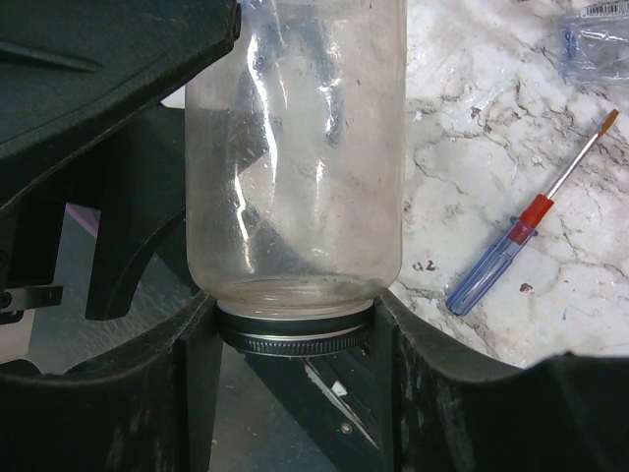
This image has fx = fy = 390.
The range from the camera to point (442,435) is 6.2 cm.
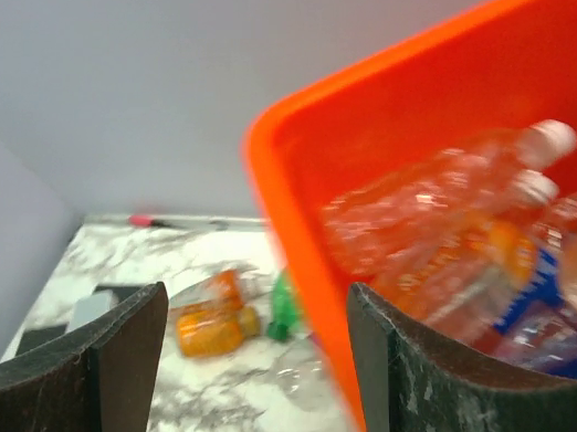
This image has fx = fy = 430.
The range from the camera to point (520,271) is 32.0 cm.
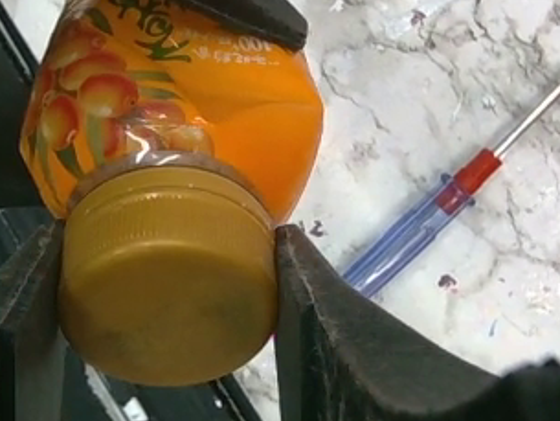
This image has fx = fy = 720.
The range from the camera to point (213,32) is 15.2 cm.
